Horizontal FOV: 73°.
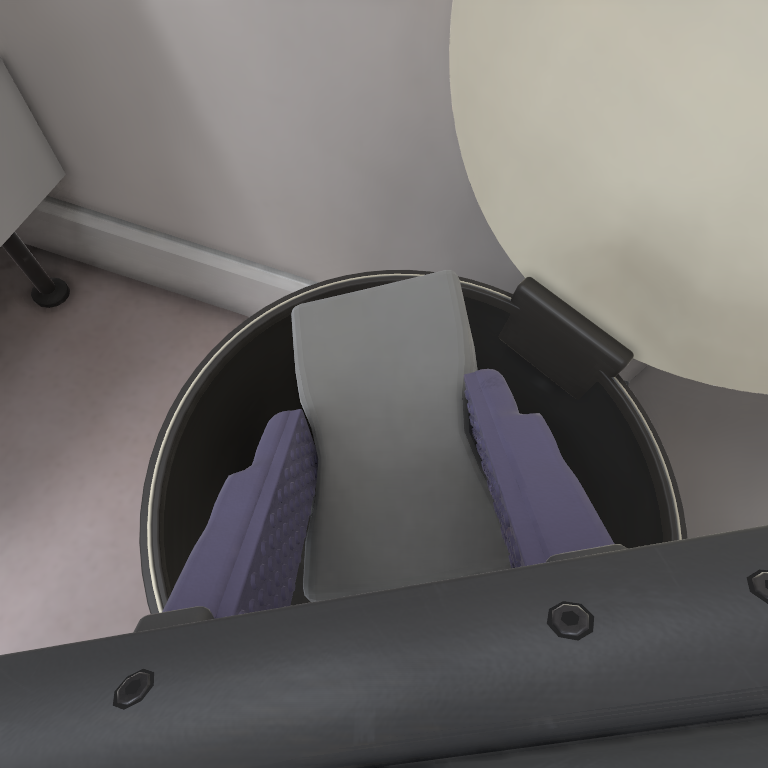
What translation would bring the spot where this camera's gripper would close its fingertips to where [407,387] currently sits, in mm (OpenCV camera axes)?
(6, -10, 4)

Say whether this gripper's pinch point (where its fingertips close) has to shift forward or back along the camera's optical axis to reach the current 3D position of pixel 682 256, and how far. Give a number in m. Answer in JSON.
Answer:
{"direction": "forward", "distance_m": 0.065}

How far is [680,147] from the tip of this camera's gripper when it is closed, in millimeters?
154

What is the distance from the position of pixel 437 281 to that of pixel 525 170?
11.0cm

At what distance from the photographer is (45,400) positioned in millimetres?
593

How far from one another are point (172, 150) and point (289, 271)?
6.48 inches

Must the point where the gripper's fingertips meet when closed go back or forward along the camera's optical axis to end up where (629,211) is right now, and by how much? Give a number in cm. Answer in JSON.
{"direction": "forward", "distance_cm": 6.9}

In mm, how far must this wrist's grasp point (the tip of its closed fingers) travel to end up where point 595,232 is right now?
152

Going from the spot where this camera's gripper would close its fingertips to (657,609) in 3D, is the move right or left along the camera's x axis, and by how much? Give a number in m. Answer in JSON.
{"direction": "right", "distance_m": 0.027}

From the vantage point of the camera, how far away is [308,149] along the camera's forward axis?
42.9 centimetres

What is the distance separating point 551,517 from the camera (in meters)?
0.086

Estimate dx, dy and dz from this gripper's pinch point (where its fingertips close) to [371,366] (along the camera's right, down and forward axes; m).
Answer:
(-0.005, -0.016, 0.010)

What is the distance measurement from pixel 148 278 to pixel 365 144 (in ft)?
1.290

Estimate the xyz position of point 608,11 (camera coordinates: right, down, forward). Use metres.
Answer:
(0.080, -0.133, 0.183)

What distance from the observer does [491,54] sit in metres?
0.221

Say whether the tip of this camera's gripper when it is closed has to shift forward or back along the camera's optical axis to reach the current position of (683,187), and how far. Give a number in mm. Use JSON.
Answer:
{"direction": "forward", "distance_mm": 48}

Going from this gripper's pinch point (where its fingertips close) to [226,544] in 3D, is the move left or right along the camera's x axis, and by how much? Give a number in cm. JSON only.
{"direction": "left", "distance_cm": 3.2}

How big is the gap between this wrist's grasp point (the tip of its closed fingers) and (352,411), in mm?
12

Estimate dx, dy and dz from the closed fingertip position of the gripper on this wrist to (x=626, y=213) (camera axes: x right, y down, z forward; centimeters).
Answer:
(10.4, -8.5, 7.0)

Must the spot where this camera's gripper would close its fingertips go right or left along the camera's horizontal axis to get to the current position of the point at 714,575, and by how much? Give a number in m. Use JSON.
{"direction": "right", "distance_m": 0.034}
